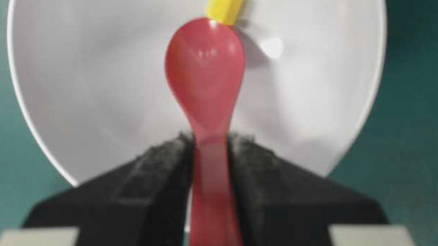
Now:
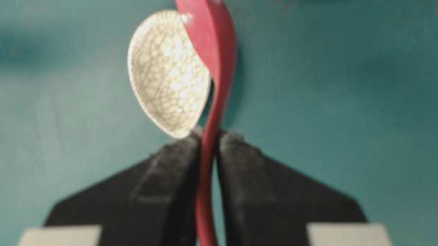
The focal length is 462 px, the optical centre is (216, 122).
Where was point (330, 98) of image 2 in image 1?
out of view
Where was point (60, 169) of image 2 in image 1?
out of view
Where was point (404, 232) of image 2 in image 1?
out of view
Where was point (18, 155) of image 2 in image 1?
out of view
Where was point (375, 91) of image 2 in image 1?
out of view
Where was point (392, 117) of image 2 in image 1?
out of view
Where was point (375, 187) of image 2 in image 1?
out of view
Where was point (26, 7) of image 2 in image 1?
out of view
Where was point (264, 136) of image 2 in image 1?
out of view
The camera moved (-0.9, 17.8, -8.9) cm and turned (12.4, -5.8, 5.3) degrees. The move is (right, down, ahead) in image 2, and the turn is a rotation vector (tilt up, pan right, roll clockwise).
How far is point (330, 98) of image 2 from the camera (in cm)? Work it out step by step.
Same point in image 1: out of view, so can't triangulate
Estimated depth ≈ 30.7 cm
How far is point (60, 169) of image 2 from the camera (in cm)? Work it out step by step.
Same point in image 1: out of view, so can't triangulate
Estimated depth ≈ 37.1 cm
